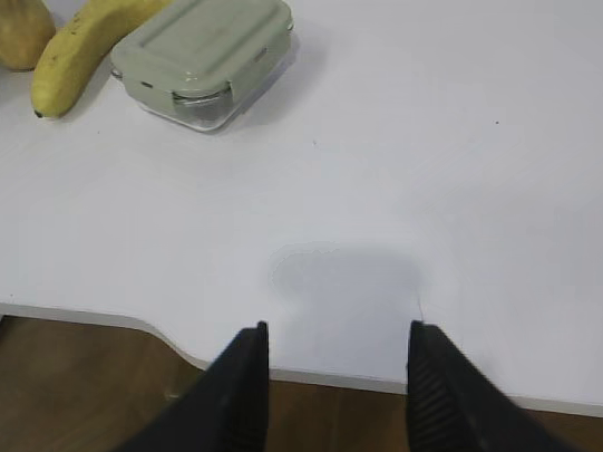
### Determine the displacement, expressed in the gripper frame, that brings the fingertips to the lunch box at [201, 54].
Left: 9.6cm, up: 3.4cm and forward: 34.3cm.

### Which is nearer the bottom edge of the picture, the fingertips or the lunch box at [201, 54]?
The fingertips.

